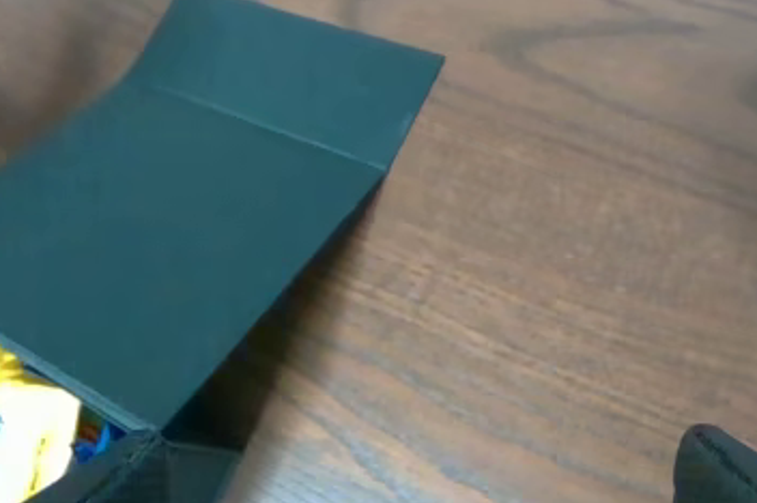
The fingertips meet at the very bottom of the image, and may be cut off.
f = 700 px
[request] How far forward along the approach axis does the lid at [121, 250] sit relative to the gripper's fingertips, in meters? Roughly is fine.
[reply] 0.24 meters
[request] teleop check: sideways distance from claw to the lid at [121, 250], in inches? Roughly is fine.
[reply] left by 6 inches
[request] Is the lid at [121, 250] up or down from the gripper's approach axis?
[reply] down
